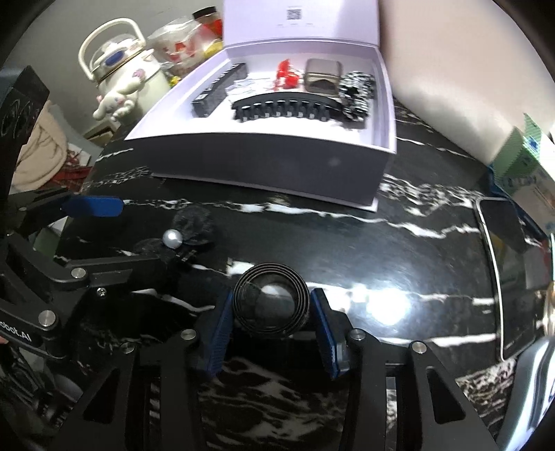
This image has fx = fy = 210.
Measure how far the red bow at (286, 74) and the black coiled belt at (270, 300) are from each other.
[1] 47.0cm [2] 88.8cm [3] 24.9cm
[3]
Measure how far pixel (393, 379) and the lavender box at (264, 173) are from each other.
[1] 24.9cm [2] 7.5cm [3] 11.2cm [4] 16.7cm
[4]
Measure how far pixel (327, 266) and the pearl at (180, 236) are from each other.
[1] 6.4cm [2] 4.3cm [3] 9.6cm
[3]
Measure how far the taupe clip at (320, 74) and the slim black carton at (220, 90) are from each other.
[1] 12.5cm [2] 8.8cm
[1]
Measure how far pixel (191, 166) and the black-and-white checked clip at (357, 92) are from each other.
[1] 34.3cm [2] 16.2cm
[2]
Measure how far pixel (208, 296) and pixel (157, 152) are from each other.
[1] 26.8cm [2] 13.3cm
[2]
